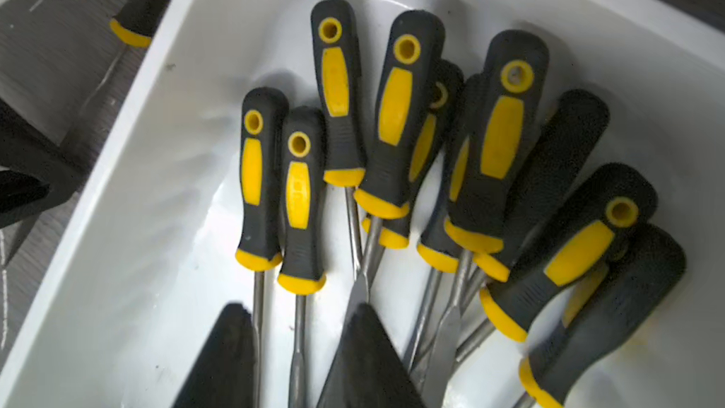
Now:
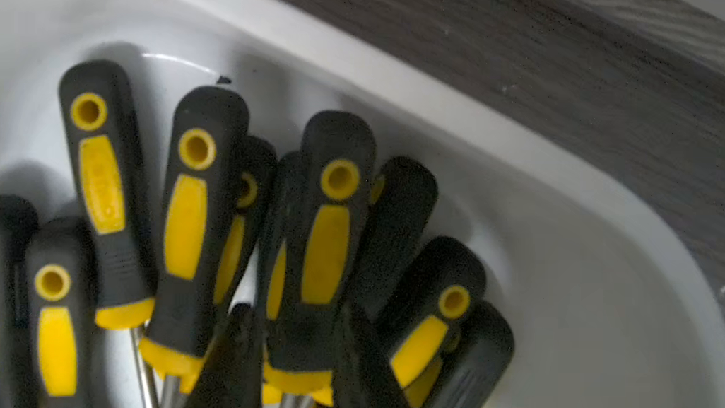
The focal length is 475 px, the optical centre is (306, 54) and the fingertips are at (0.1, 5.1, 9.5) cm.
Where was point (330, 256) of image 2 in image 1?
[506, 138]
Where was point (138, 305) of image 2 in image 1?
[353, 171]
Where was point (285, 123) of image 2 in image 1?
[470, 53]
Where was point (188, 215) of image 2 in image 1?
[397, 95]
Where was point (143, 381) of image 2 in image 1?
[352, 237]
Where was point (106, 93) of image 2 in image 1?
[342, 19]
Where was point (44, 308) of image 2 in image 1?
[292, 162]
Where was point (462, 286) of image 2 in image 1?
[630, 199]
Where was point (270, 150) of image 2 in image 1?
[458, 72]
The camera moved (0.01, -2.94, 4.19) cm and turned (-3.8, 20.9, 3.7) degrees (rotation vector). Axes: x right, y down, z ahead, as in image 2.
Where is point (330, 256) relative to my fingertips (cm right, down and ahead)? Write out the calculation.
Same point in image 1: (506, 138)
Lens distortion: small
With the camera's turn undone = (506, 138) rotated by (3.8, -20.9, -3.7) degrees = (325, 94)
Disparity in y = 94 − 256 = -162 px
Pixels from centre = 94 − 54 = 40 px
Depth = (focal length × move down − pixels from centre × move ahead) / disparity = (475 × (-2.94) − 40 × 4.19) / (-162) = (-1396.5 − 167.6) / (-162) = -1564.1 / (-162) = 9.7 cm
Right of the camera ≈ 0.5 cm
Down from the camera ≈ 3.8 cm
Offset = (right, down, depth) − fingertips = (0.5, 3.8, 9.7) − (0.1, 5.1, 9.5) = (0.4, -1.3, 0.2) cm
Between the fingers? maybe
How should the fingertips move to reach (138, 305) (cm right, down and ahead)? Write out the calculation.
Same point in image 1: (353, 171)
Lens distortion: small
With the camera's turn undone = (353, 171) rotated by (3.8, -20.9, -3.7) degrees = (184, 143)
Disparity in y = 143 − 305 = -162 px
Pixels from centre = 143 − 54 = 89 px
Depth = (focal length × move down − pixels from centre × move ahead) / disparity = (475 × (-2.94) − 89 × 4.19) / (-162) = (-1396.5 − 372.91) / (-162) = -1769.41 / (-162) = 10.9 cm
Right of the camera ≈ -3.8 cm
Down from the camera ≈ 5.4 cm
Offset = (right, down, depth) − fingertips = (-3.8, 5.4, 10.9) − (0.1, 5.1, 9.5) = (-3.9, 0.3, 1.4) cm
Between the fingers? maybe
